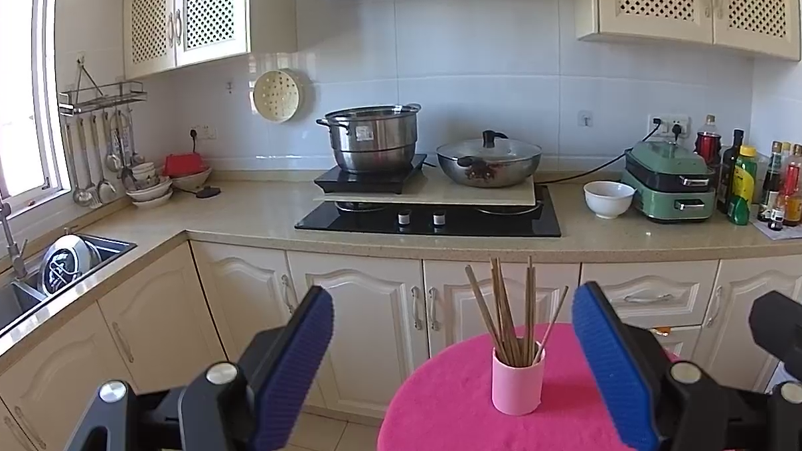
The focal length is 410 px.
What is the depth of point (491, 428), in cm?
54.7
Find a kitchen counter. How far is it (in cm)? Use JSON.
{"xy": [646, 237], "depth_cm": 99.8}
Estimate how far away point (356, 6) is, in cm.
140.4
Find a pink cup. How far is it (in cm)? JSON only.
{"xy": [517, 384], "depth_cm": 55.3}
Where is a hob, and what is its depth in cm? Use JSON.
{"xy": [427, 217], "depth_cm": 117.2}
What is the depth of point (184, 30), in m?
1.195
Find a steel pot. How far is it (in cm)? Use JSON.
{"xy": [372, 136], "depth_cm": 114.5}
